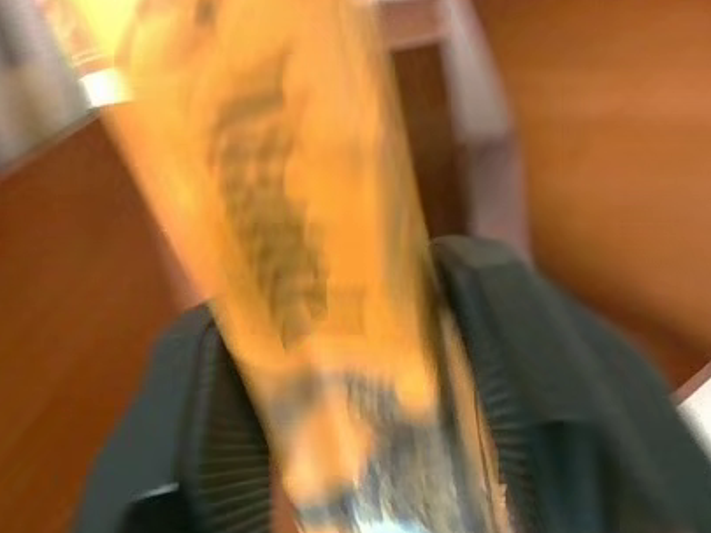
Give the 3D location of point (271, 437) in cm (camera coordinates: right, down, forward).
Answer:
(-1.0, 2.1, 8.3)

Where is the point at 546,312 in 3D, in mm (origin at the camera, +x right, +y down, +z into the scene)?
(20, 5, 76)

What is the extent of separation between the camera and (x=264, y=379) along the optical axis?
0.254ft

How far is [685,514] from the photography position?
65 mm

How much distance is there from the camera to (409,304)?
2.96 inches

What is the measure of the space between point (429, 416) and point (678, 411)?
0.03m

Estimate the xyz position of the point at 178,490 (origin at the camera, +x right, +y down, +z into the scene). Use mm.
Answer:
(-17, 21, 64)

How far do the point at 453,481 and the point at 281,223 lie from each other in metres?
0.04

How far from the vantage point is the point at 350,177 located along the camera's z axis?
6.6 centimetres

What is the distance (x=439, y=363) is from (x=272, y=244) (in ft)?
0.09

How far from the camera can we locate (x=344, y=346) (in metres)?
0.08

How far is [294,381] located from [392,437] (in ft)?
0.05

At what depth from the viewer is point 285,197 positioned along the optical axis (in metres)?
0.07

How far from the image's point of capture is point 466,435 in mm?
88

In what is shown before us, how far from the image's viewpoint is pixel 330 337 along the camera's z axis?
75 millimetres

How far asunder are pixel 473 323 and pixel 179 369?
0.03 metres

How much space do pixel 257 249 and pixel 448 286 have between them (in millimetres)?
28

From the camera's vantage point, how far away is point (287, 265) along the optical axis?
0.226 feet
